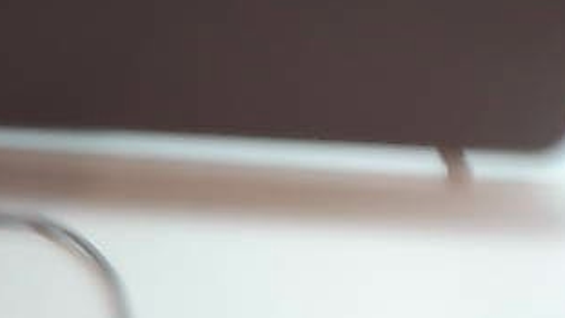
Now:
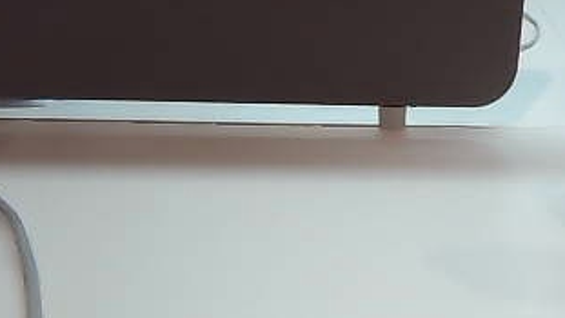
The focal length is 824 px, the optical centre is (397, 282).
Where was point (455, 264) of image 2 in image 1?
out of view
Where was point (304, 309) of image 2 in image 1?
out of view
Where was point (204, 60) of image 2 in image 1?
[283, 112]
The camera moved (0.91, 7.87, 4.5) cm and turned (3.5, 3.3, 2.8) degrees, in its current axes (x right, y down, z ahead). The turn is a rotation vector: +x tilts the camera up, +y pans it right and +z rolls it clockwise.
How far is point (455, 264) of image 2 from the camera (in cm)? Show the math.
Same point in image 1: out of view, so can't triangulate
Depth: about 48.8 cm
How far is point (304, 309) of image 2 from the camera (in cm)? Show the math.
Same point in image 1: out of view, so can't triangulate
Depth: about 44.3 cm
